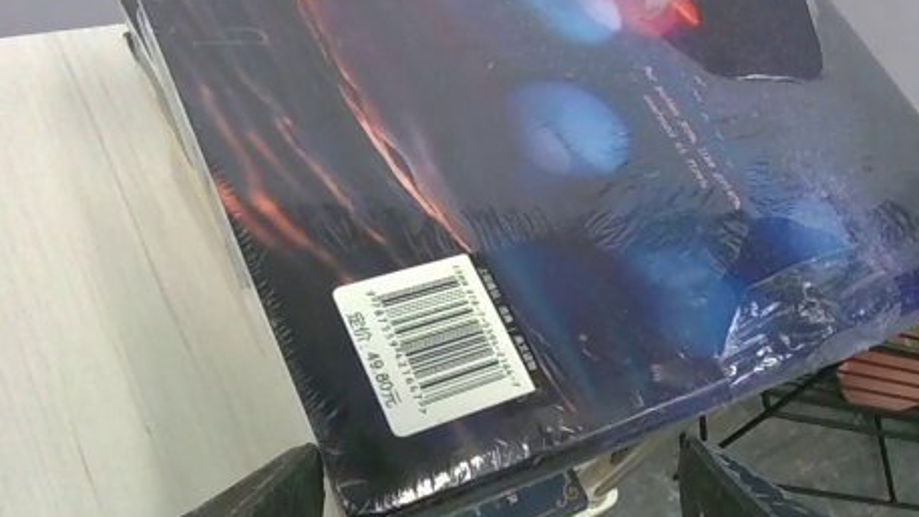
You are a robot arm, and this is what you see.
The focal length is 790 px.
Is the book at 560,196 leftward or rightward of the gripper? Right
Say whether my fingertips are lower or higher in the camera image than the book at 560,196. Lower
